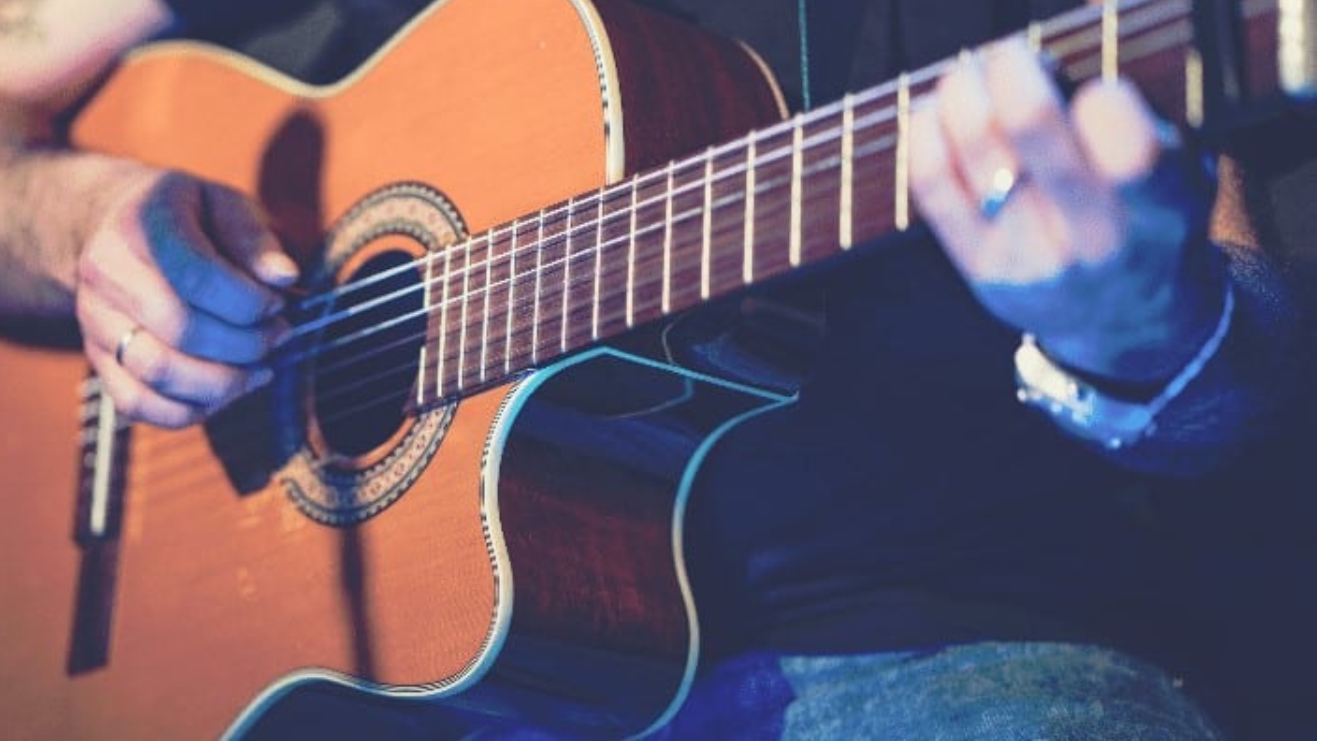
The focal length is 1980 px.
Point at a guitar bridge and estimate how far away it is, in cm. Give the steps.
Location: (96, 526)
Edges: (88, 668), (100, 380)
Apparent size = sqrt((100 - 88)^2 + (668 - 380)^2) = 288 px
True size: about 16.3 cm
Distance from the camera = focal length * true size / apparent size = 1980 * 16.3 / 288 = 112.1 cm
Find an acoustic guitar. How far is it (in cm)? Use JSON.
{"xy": [453, 369], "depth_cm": 93.0}
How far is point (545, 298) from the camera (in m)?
0.887
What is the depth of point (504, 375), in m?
0.899
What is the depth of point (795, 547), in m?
0.999
